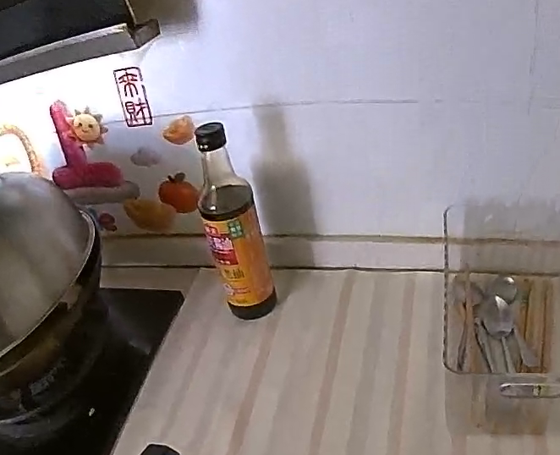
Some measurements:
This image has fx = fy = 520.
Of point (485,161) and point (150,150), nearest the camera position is point (485,161).
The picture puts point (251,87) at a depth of 0.602 meters.
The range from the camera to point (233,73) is 0.597 meters.
